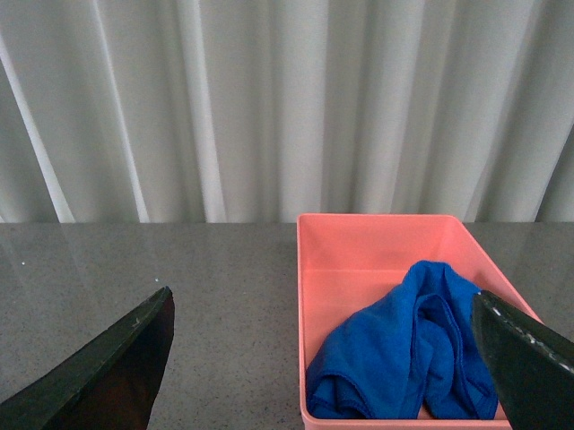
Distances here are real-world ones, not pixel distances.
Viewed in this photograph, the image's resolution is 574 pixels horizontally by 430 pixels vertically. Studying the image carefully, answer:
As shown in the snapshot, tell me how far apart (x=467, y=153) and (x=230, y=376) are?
549 mm

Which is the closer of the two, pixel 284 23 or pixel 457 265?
pixel 457 265

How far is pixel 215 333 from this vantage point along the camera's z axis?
48.0 centimetres

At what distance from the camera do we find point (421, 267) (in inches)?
17.32

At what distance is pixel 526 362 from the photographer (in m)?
0.079

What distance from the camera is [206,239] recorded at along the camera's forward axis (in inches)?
27.05

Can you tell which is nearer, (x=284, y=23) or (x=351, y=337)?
(x=351, y=337)

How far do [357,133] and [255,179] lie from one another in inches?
8.58

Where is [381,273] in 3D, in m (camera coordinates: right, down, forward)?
(0.154, 0.089, 0.583)

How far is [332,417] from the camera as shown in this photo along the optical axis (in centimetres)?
34.0

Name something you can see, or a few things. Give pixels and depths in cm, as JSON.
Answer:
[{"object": "pink bin", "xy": [377, 242], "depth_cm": 56.7}, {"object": "blue towel", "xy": [404, 353], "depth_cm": 36.5}]

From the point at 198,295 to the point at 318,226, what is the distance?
213mm

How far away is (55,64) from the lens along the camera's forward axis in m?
0.604

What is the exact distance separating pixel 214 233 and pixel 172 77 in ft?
0.978

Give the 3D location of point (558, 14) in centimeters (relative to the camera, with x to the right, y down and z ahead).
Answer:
(42.4, -32.1, 55.6)

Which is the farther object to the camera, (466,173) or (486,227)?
(486,227)

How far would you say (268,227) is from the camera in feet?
2.383

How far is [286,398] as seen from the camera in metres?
0.397
